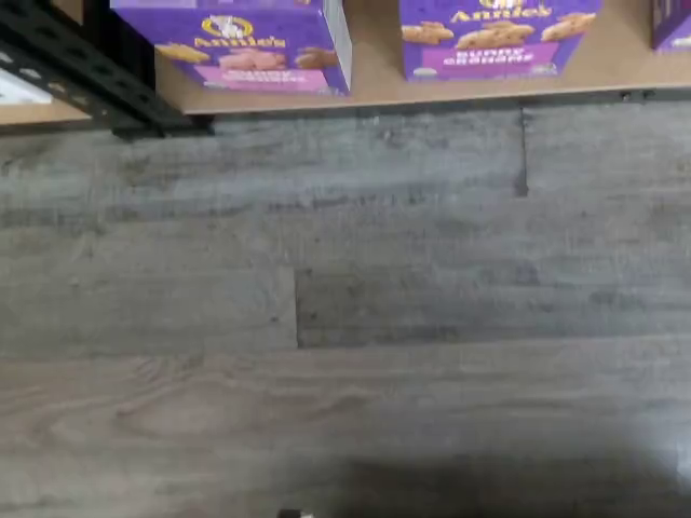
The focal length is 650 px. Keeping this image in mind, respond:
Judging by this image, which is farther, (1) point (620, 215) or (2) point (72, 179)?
(2) point (72, 179)

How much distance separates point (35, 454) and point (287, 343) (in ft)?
0.965

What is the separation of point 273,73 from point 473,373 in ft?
1.118

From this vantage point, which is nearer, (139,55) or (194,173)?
(139,55)

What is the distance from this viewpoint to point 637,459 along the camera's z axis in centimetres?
62.8

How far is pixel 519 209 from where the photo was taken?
65.1 centimetres

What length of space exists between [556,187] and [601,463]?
0.271 meters

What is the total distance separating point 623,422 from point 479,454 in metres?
0.140

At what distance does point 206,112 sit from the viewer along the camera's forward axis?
61.9cm

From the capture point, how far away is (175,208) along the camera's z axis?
690 millimetres

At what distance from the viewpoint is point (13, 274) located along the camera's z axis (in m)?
0.705

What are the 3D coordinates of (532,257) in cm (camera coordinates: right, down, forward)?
(17.7, -1.3, 64.7)

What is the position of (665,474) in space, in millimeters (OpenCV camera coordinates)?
(296, 194, 625)

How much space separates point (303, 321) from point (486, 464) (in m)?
0.230

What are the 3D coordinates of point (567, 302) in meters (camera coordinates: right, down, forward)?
(0.209, 0.031, 0.641)

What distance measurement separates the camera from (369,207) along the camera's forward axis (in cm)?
66.8

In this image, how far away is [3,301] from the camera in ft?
2.312

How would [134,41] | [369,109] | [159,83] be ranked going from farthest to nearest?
[369,109] > [159,83] > [134,41]

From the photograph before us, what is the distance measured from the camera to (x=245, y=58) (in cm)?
50.2

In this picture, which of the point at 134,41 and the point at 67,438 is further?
the point at 67,438

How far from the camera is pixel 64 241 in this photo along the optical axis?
70.1 centimetres

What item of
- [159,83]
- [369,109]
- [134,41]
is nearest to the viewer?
[134,41]

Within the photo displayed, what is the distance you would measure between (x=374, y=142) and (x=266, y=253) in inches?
6.29
